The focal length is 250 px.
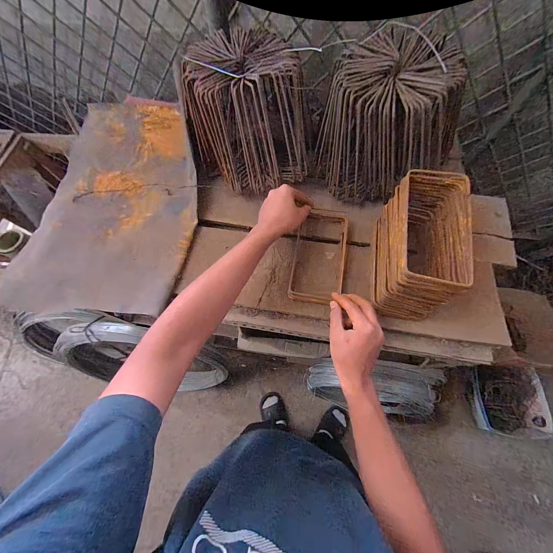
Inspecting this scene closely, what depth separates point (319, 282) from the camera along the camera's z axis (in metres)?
0.500

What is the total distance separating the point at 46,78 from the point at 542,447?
8.700 feet

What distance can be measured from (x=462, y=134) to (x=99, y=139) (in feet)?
3.665

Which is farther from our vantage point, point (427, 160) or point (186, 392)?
point (186, 392)

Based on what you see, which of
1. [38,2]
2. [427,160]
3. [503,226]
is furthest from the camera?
[38,2]

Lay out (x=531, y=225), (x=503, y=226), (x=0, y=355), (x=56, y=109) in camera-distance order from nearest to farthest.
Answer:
(x=503, y=226), (x=56, y=109), (x=531, y=225), (x=0, y=355)

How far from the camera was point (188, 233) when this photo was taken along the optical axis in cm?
51.3

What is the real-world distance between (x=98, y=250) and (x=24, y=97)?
1.046 meters

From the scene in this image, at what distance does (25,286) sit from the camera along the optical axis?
50.0 cm

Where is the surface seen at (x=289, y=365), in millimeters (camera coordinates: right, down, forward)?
(71, 493, 1362)

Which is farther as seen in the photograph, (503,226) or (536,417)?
(536,417)

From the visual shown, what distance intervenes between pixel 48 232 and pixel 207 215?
34.4cm

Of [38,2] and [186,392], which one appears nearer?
[38,2]

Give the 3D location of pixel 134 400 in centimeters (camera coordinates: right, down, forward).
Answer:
(-13.3, 11.6, 23.1)

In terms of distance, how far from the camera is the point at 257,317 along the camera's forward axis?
0.482 meters

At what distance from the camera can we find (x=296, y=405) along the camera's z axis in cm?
131.0

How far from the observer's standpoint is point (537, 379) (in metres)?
1.161

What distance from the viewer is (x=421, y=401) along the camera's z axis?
0.687 m

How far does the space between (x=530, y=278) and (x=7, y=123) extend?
8.886 feet

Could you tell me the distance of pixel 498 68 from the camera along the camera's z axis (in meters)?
0.664

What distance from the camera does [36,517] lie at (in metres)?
0.160

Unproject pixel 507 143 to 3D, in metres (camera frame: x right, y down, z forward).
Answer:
(0.771, -0.442, 0.821)

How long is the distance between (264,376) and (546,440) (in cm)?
137.1
